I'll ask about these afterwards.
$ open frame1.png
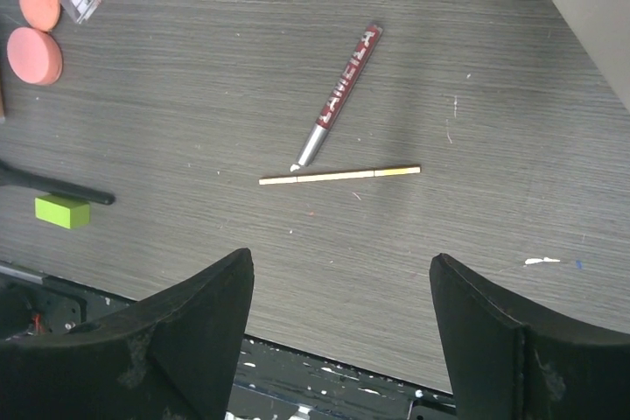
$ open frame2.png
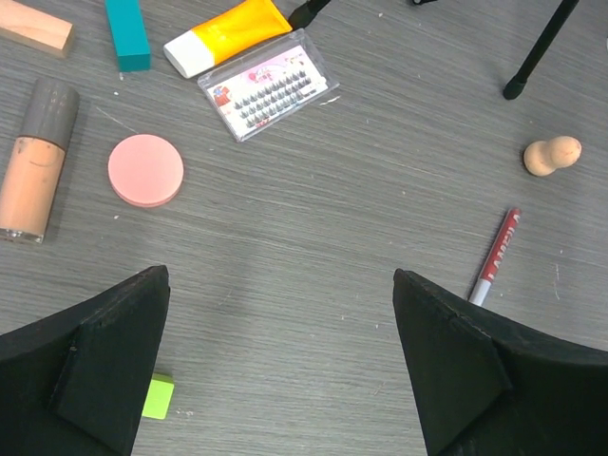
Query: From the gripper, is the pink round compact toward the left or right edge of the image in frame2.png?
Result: left
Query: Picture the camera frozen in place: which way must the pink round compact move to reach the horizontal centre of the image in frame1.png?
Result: right
